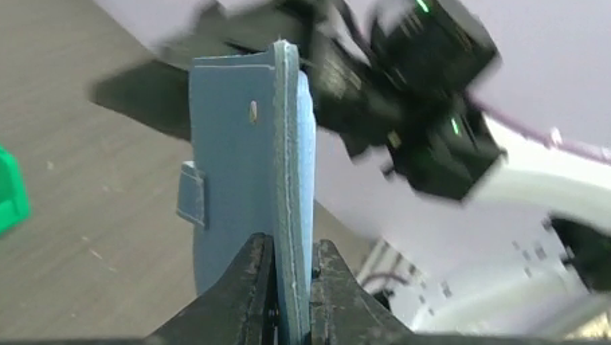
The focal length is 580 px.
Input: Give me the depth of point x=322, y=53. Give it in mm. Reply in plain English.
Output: Point x=322, y=53 is at a depth of 334 mm.
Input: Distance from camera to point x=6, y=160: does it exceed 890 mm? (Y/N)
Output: N
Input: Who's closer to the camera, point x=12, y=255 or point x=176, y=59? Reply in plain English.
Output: For point x=12, y=255 versus point x=176, y=59, closer to the camera is point x=176, y=59.
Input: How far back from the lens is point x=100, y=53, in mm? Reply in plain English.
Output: Relative to the camera, point x=100, y=53 sits at a depth of 916 mm.
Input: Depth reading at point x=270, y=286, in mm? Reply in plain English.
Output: From the viewpoint of this photo, point x=270, y=286 is 114 mm away.
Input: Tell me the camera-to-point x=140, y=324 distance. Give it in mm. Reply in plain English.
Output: From the lens, point x=140, y=324 is about 637 mm away.
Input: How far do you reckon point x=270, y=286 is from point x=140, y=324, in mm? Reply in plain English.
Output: The distance of point x=270, y=286 from point x=140, y=324 is about 571 mm.
